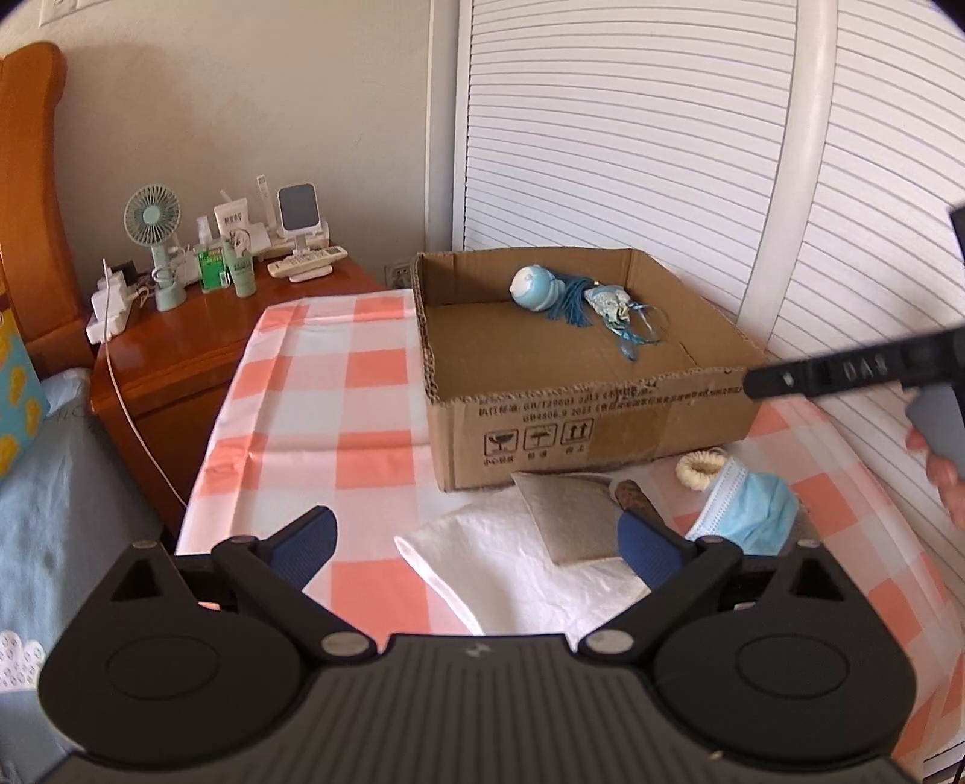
### Approaching the blue face mask to sweep it over to the blue tassel: come at it from the left or right, in camera terms?
right

### If a depth map placed the blue face mask at the distance where the blue tassel really is, would the mapped distance for the blue face mask be too low or too high?
too high

### If the image were mirrored left to right before planning, on which side, right or left, would the pink-and-white checked cloth at (323, 415) appear?
right

### If you moved straight from the lens to each object at the same pace, which trip, to the blue face mask or the blue tassel, would be quicker?
the blue face mask

